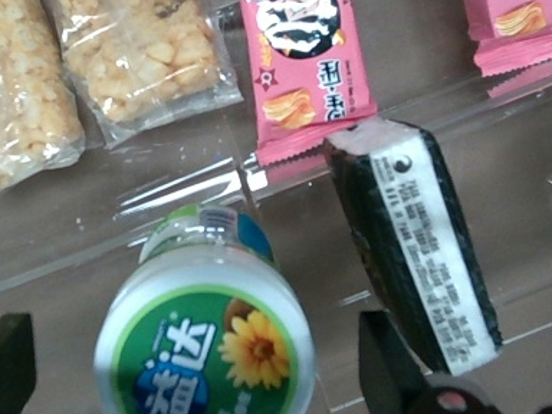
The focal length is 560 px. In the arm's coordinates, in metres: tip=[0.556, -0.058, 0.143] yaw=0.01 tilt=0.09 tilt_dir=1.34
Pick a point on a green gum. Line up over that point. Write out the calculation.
Green gum: at (204, 368)
Going straight down, the gripper lands at: (201, 317)
Gap right in the image: about 0.002 m
Gap up in the image: about -0.004 m
Image right, in the arm's axes = (cos(yaw), sin(yaw)) = (cos(0.01), sin(0.01)) = (1.000, 0.010)
Image up, in the arm's axes = (-sin(yaw), cos(yaw)) = (-0.010, 1.000)
Move = gap right * image right + gap up * image up = 0.002 * (1.000, 0.010) + (-0.004) * (-0.010, 1.000) = (0.002, -0.004) m
Target = tip + move = (0.556, -0.058) + (0.002, -0.004) = (0.558, -0.062) m
Distance to move = sqrt(0.002^2 + (-0.004)^2) = 0.004 m
Lined up to begin with (within 0.02 m)? 0.004 < 0.02, so yes
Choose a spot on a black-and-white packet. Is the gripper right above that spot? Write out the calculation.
Black-and-white packet: at (413, 245)
Going straight down, the gripper lands at: (201, 317)
Gap right in the image: about 0.062 m
Gap up in the image: about 0.017 m
Image right, in the arm's axes = (cos(yaw), sin(yaw)) = (cos(0.01), sin(0.01)) = (1.000, 0.010)
Image up, in the arm's axes = (-sin(yaw), cos(yaw)) = (-0.010, 1.000)
Move = gap right * image right + gap up * image up = 0.062 * (1.000, 0.010) + 0.017 * (-0.010, 1.000) = (0.062, 0.018) m
Target = tip + move = (0.556, -0.058) + (0.062, 0.018) = (0.618, -0.040) m
Distance to move = sqrt(0.062^2 + 0.018^2) = 0.065 m
Lined up (within 0.02 m)? 0.065 >= 0.02, so no
